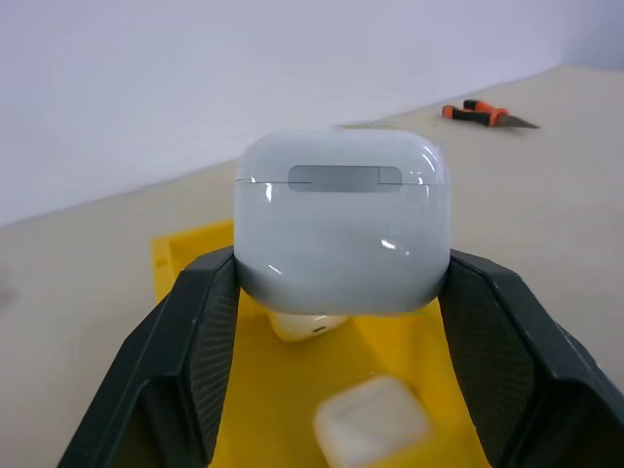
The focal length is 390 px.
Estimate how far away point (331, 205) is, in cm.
8.8
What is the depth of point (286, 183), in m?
0.089
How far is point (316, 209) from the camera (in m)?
0.088
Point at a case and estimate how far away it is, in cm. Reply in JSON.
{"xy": [340, 220], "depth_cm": 8.8}
